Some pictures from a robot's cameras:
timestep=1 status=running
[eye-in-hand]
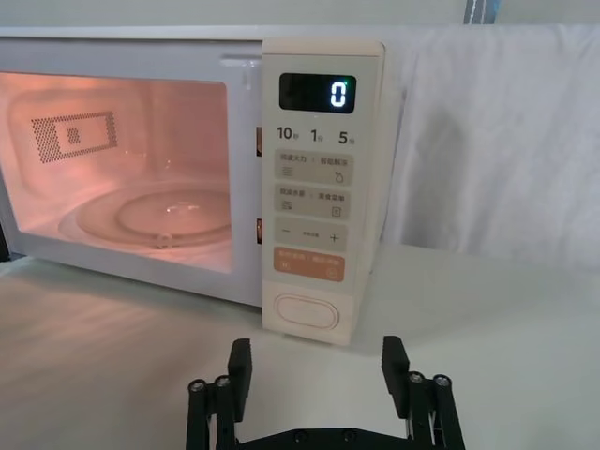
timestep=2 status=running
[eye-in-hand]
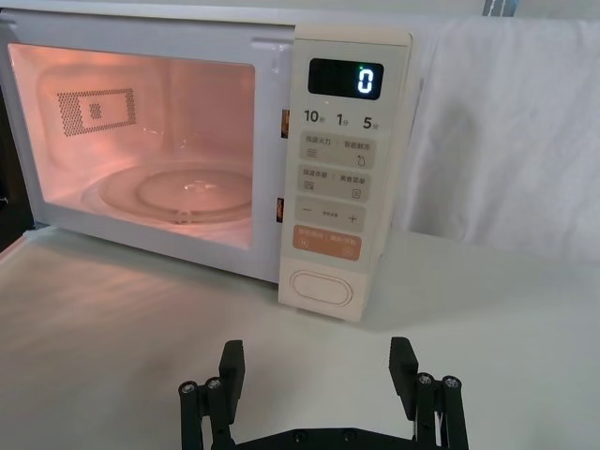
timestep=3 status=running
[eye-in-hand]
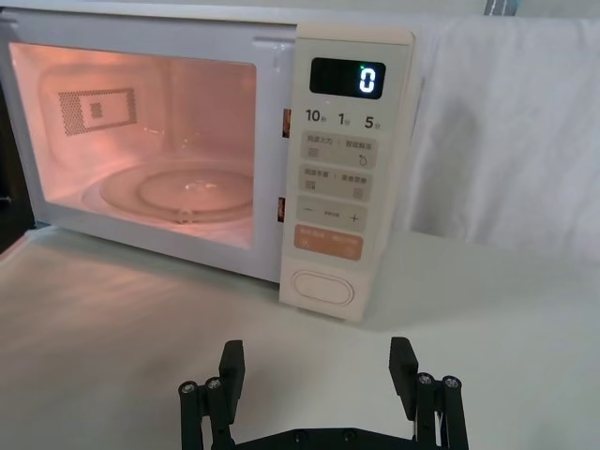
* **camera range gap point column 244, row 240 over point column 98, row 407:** 12.8 cm
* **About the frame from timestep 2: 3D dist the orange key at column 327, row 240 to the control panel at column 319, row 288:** 5.0 cm
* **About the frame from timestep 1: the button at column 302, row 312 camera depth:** 31.7 cm
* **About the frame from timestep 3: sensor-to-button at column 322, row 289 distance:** 33.3 cm
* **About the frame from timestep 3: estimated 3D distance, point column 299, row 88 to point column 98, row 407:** 26.8 cm
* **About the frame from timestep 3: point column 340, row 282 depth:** 32.4 cm
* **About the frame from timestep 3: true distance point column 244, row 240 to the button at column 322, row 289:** 10.2 cm
